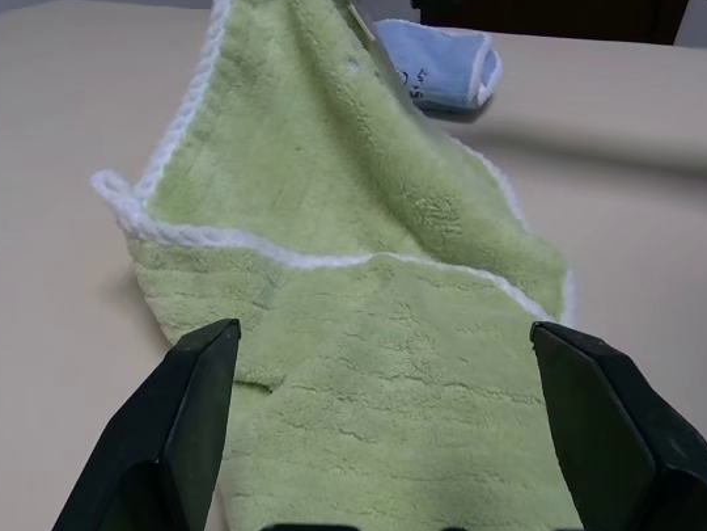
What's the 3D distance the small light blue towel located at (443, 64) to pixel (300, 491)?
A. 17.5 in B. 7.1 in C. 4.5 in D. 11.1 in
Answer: A
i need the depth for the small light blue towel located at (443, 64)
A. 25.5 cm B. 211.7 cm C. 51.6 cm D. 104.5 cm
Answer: C
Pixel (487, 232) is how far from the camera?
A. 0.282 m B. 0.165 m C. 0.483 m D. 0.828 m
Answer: A
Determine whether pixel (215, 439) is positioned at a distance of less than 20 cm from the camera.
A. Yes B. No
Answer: A
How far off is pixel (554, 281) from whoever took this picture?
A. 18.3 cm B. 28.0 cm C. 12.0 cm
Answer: B
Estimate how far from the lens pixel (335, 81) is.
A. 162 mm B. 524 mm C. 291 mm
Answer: C
